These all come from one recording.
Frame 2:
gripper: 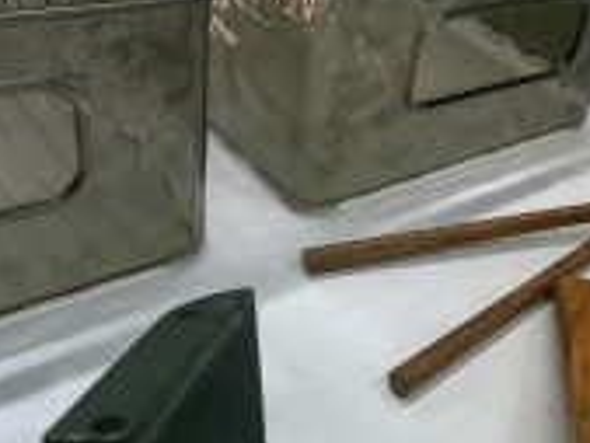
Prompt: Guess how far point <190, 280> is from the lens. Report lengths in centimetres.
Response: 21.6 centimeters.

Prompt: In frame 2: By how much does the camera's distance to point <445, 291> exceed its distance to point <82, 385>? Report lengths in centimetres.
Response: 3.5 centimeters.

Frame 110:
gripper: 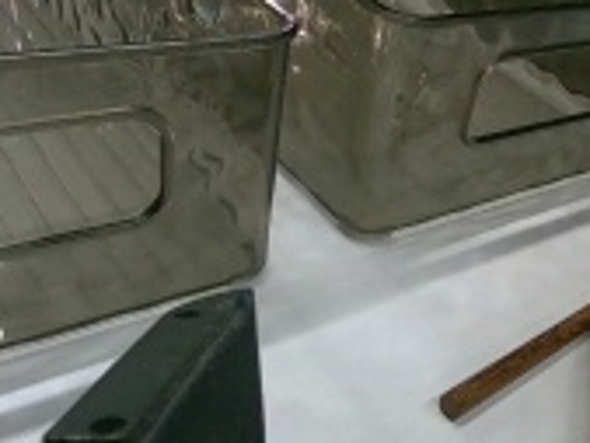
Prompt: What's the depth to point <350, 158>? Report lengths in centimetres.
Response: 23.7 centimeters.

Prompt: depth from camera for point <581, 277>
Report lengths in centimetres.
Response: 24.4 centimeters.

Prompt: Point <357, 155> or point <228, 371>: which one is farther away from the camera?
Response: Point <357, 155>.

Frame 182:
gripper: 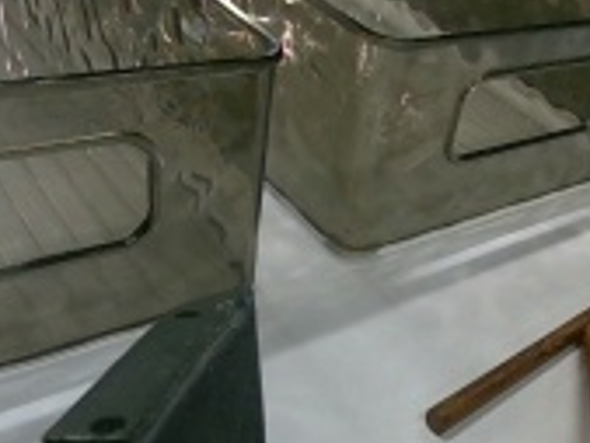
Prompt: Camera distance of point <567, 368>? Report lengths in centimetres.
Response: 21.7 centimeters.

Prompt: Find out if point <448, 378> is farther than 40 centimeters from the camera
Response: No.

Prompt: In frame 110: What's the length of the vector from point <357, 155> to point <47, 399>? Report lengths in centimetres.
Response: 10.9 centimeters.

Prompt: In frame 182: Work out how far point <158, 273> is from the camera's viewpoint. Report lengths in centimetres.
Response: 20.7 centimeters.

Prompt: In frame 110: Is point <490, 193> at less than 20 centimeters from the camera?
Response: No.

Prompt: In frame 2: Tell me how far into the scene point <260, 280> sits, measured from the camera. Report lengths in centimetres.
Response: 21.8 centimeters.

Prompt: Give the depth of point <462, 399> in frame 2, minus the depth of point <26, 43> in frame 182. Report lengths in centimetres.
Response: -16.4 centimeters.

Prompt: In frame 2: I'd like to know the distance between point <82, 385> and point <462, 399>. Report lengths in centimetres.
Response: 9.1 centimeters.

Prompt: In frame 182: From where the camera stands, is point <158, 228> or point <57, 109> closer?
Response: Point <57, 109>.

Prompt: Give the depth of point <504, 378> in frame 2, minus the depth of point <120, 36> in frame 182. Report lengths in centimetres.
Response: -8.7 centimeters.

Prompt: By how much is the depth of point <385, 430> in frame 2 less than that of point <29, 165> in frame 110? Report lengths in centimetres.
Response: 8.3 centimeters.

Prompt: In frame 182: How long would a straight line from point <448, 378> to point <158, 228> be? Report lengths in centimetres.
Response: 8.8 centimeters.

